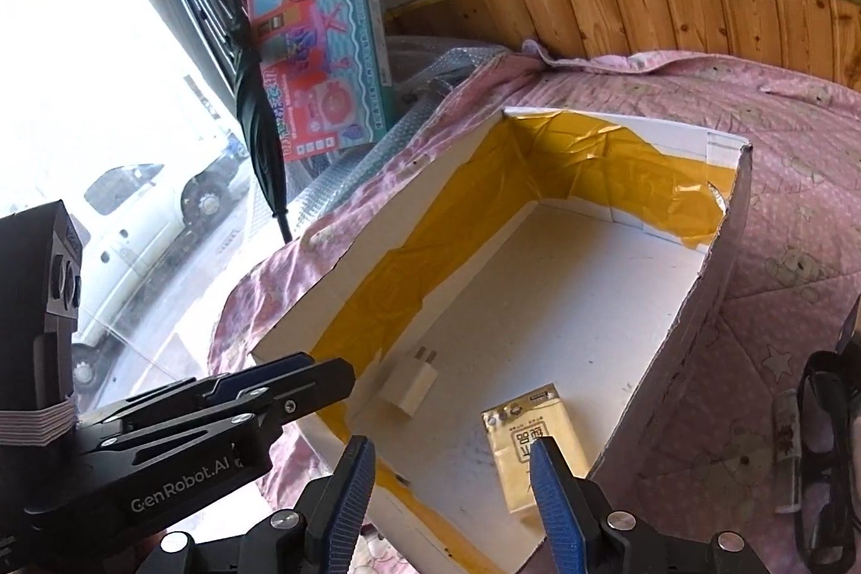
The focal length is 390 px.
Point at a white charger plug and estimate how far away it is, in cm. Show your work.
Location: (410, 385)
Endpoints: (395, 367), (429, 388)
Span in the image = sqrt((429 - 395)^2 + (388 - 367)^2) = 40 px
True span ≈ 3.4 cm
Distance from the camera = focal length * true span / span in the image = 390 * 3.4 / 40 = 33.1 cm
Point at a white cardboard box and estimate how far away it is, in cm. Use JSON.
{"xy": [661, 363], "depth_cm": 14.0}
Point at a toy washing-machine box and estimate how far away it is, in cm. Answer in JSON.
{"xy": [328, 55], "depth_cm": 58.1}
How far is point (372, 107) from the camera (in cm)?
63.4
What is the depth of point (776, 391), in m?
0.198
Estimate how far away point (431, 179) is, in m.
0.300
